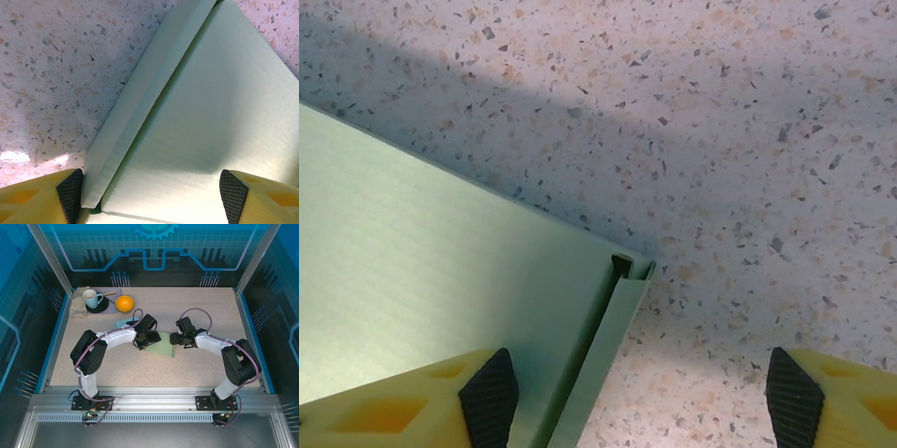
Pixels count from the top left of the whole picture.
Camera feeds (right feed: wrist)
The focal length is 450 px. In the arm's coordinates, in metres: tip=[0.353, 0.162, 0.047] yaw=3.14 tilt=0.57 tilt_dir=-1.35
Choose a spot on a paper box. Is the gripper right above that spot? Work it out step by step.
Paper box: at (403, 258)
Spot straight below the gripper: (657, 335)
Gap right in the image ≈ -0.054 m
Gap up in the image ≈ 0.024 m
Image right, in the arm's axes = (cos(yaw), sin(yaw)) = (cos(3.14), sin(3.14)) = (-1.000, 0.002)
Image up, in the arm's axes = (-sin(yaw), cos(yaw)) = (-0.002, -1.000)
Move = gap right × image right + gap up × image up = -0.054 × (-1.000, 0.002) + 0.024 × (-0.002, -1.000) = (0.054, -0.024) m
Goal = tip + move = (0.353, 0.162) + (0.054, -0.024) = (0.407, 0.138) m
Length of the move = √(0.054² + (-0.024)²) = 0.059 m
Lined up (within 0.02 m)? 0.059 ≥ 0.02, so no
